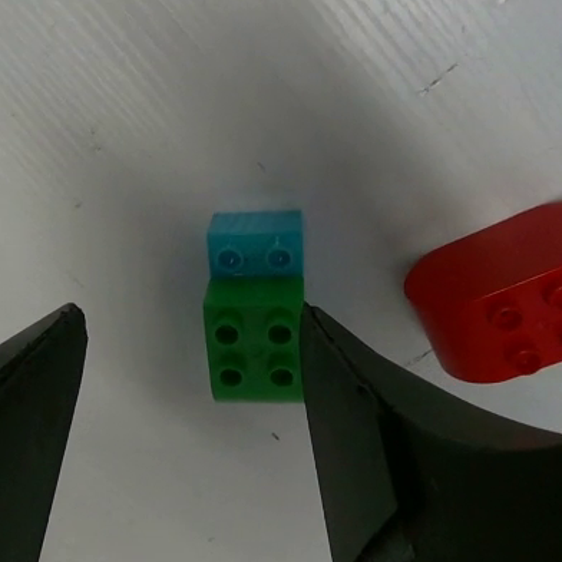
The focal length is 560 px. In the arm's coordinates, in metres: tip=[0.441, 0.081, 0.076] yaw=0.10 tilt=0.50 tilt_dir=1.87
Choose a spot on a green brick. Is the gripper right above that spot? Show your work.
Green brick: pixel (251, 316)
Where the gripper would land: (209, 259)
Offset right in the image ~ 0.015 m
Offset up in the image ~ -0.012 m
Image right, in the arm's axes = (cos(yaw), sin(yaw)) = (cos(0.10), sin(0.10)) = (0.995, 0.100)
Image up, in the arm's axes = (-sin(yaw), cos(yaw)) = (-0.100, 0.995)
Move = offset right * image right + offset up * image up = 0.015 * (0.995, 0.100) + (-0.012) * (-0.100, 0.995) = (0.016, -0.010) m
Target = tip + move = (0.441, 0.081) + (0.016, -0.010) = (0.457, 0.071) m
Length of the move = sqrt(0.016**2 + (-0.010)**2) = 0.019 m
Lined up (within 0.02 m)? 0.019 < 0.02, so yes
